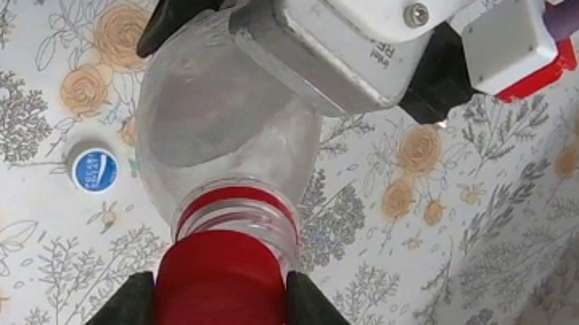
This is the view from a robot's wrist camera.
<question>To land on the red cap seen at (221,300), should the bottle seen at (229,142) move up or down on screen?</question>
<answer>Down</answer>
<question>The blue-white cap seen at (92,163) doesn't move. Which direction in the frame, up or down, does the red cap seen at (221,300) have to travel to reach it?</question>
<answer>Up</answer>
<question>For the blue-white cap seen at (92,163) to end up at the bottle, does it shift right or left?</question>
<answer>Right</answer>
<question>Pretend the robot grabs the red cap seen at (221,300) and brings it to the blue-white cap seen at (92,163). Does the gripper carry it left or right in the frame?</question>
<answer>Left</answer>
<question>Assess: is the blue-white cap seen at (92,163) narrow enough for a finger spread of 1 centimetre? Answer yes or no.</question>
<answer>No</answer>
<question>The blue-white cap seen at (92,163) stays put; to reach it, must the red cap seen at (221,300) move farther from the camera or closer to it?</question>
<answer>Farther</answer>
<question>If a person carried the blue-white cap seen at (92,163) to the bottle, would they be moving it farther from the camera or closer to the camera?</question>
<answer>Closer</answer>
